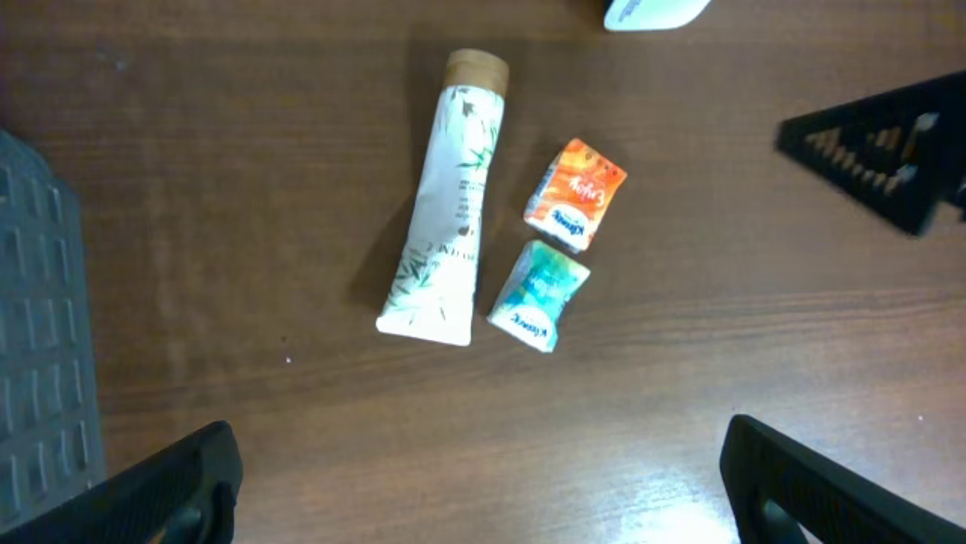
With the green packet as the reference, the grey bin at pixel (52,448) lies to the left in the picture.
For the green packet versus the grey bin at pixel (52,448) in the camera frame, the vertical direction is up.
